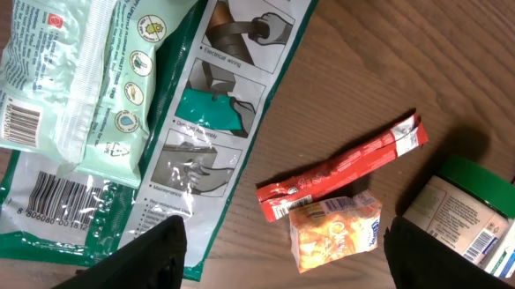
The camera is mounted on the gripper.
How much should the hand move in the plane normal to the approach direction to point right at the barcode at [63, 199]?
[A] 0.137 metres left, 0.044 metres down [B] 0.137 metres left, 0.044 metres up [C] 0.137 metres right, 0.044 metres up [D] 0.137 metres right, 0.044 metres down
A
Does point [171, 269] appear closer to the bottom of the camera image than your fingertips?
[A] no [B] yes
B
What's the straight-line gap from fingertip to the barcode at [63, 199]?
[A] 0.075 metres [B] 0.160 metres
B
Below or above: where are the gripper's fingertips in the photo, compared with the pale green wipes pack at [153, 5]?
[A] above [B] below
B
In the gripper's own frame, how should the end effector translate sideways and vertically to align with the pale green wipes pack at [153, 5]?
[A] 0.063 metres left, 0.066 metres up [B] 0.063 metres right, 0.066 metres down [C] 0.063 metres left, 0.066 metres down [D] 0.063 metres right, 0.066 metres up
A
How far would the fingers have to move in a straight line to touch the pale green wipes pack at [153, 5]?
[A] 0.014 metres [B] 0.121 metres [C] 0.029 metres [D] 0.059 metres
B
